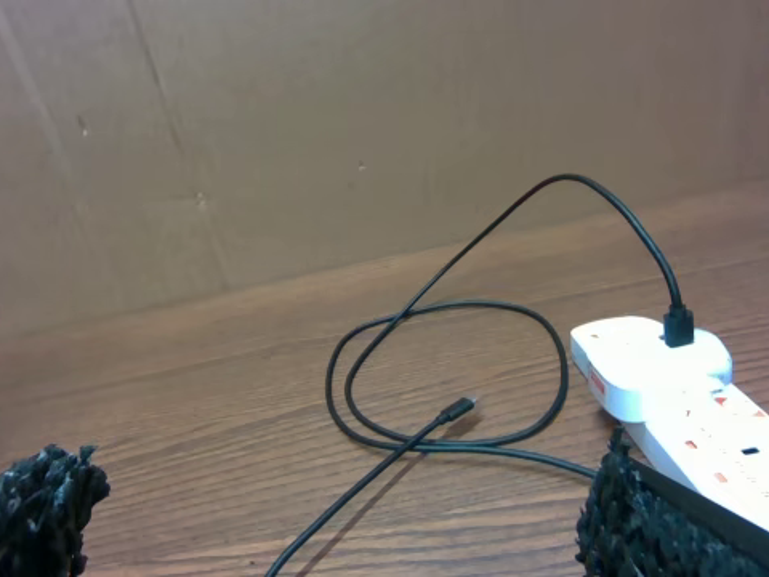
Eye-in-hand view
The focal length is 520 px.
How far apart are the fingertips and the connector at x=680, y=314?
approx. 26.2 cm
